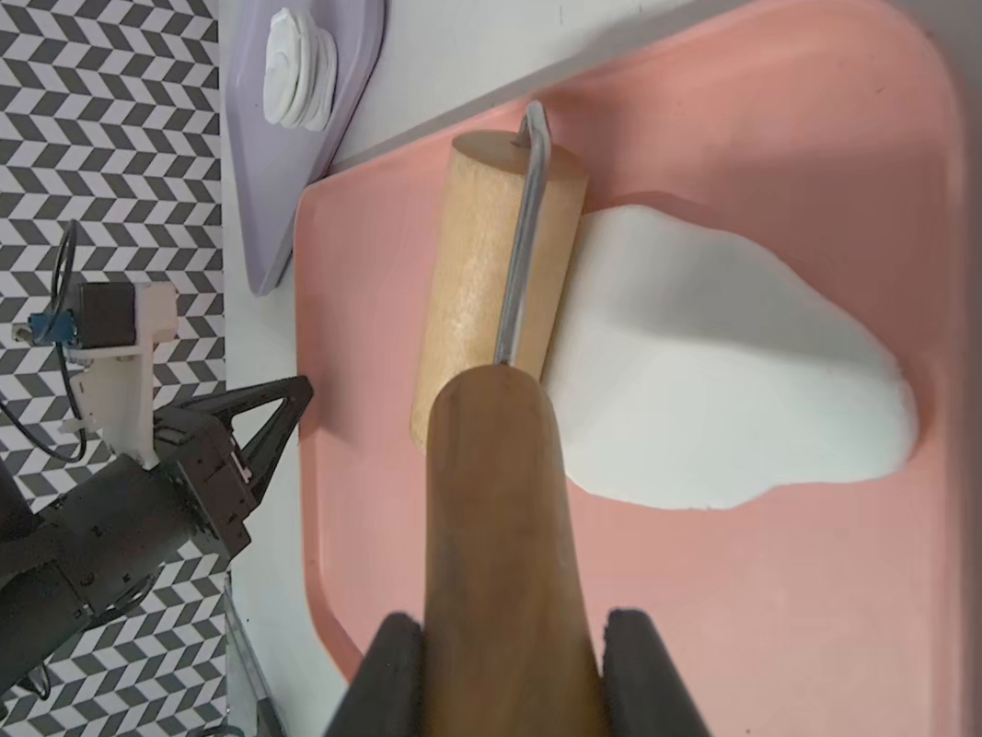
For the dough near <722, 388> to get to the wooden roller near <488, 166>, it must be dragged across the image to the left.
The pink tray near <782, 123>, compared to the wooden roller, appears on the right side in the image.
For the dough versus the wooden roller in the camera frame, the vertical direction is down.
Sliding the dough over to the pink tray near <782, 123> would move it in the image in this vertical direction: up.
